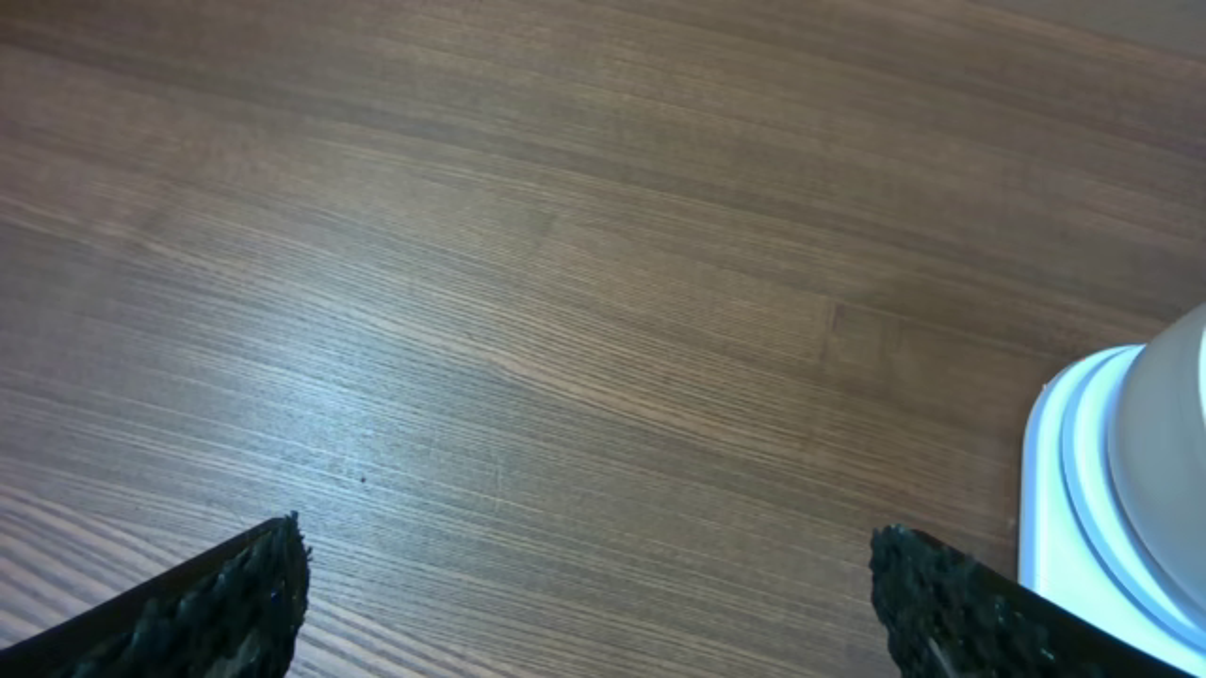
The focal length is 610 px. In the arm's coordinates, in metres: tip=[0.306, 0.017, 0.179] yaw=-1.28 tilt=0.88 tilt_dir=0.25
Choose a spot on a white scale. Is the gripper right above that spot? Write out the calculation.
White scale: pixel (1086, 565)
Where the gripper would land: (578, 593)
Gap right in the picture ≈ 0.220 m
Gap up in the picture ≈ 0.011 m
Picture right, in the arm's axes = (cos(yaw), sin(yaw)) = (cos(-1.28), sin(-1.28)) = (0.287, -0.958)
Picture up, in the arm's axes = (-sin(yaw), cos(yaw)) = (0.958, 0.287)
Move = gap right × picture right + gap up × picture up = 0.220 × (0.287, -0.958) + 0.011 × (0.958, 0.287) = (0.074, -0.208) m
New position = tip + move = (0.306, 0.017) + (0.074, -0.208) = (0.380, -0.191) m
Distance to move = √(0.074² + (-0.208)²) = 0.221 m
Lined up (within 0.02 m)? 0.221 ≥ 0.02, so no
